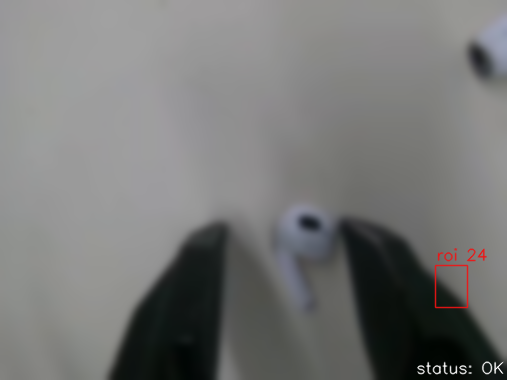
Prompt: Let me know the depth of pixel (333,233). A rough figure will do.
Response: about 4 in

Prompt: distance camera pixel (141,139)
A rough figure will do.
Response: about 4 in

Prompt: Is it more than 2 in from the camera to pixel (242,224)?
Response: yes

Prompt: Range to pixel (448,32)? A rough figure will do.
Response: about 4 in

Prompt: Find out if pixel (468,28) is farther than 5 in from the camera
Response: no

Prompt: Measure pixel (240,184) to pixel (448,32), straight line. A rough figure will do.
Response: about 3 in

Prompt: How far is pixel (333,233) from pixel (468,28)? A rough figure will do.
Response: about 3 in

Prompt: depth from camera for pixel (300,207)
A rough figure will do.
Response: about 4 in

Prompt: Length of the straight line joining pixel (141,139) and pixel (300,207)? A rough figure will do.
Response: about 2 in

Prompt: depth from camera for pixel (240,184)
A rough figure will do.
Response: about 4 in

